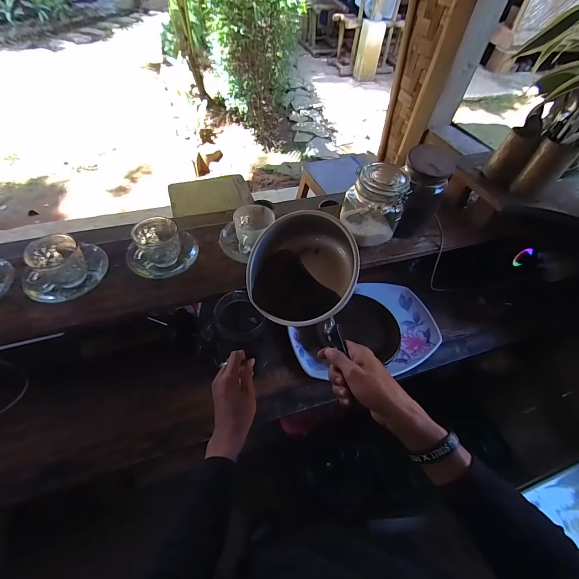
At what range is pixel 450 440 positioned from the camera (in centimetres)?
33.8

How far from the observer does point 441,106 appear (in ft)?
3.658

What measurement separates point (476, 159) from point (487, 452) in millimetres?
1078

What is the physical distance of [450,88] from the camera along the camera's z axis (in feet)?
3.527

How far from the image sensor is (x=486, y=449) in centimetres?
118.5

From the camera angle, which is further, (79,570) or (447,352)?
(79,570)

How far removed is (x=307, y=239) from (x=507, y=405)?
107.2cm

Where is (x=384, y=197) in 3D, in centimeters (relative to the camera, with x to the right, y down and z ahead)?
(18.3, -17.8, 59.4)

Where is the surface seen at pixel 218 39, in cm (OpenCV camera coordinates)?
(-53.1, -186.7, 228.0)

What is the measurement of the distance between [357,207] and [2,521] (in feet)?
4.977

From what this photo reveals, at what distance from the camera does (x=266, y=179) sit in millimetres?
2792

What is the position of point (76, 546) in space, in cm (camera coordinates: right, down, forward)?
(-81.0, 97.8, 114.0)

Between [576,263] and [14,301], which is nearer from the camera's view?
[14,301]

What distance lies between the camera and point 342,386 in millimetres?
399

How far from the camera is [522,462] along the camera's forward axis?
3.622 feet

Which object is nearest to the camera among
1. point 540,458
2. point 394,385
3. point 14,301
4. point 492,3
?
point 394,385

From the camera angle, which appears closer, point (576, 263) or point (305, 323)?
point (305, 323)

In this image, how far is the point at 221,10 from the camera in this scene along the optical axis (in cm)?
213.9

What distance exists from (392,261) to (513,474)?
1.053 metres

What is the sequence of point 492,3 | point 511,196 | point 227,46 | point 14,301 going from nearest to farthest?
point 14,301 → point 511,196 → point 492,3 → point 227,46

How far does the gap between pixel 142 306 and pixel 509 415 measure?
128.6 centimetres

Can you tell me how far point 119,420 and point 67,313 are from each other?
22.0cm

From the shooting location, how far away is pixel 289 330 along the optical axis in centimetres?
68.4
